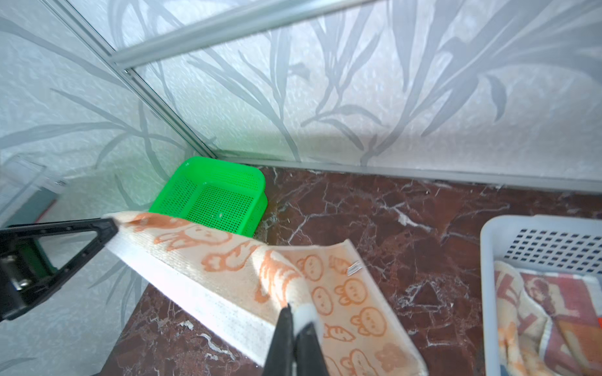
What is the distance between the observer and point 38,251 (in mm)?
185

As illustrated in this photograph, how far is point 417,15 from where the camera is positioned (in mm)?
320

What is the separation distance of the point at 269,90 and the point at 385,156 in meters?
0.325

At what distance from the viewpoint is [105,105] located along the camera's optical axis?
57.4 centimetres

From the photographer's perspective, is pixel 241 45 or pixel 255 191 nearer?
pixel 241 45

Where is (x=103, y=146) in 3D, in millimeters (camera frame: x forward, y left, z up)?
(580, 543, 106)

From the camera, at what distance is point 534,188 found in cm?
44.9

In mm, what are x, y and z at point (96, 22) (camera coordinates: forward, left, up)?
(502, 483, 365)

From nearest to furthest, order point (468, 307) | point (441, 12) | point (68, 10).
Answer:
point (441, 12) < point (468, 307) < point (68, 10)

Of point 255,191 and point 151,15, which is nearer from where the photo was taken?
point 151,15

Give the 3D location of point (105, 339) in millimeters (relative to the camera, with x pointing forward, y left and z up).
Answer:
(624, 586, -425)

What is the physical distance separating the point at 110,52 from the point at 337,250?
0.741 meters

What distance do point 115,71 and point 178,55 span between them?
22.7 cm

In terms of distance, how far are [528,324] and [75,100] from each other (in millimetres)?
997

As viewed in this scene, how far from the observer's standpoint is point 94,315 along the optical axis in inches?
23.45

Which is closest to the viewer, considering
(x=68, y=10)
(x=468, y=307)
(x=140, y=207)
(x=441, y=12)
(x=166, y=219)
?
(x=166, y=219)

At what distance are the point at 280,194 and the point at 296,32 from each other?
38.4 centimetres

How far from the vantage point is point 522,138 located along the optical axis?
1.375 ft

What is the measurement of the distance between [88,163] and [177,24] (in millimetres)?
414

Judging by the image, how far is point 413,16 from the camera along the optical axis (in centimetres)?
32.2

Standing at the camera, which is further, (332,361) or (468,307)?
(468,307)

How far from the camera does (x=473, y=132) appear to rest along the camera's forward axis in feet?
1.449

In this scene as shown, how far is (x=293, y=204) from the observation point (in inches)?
24.27
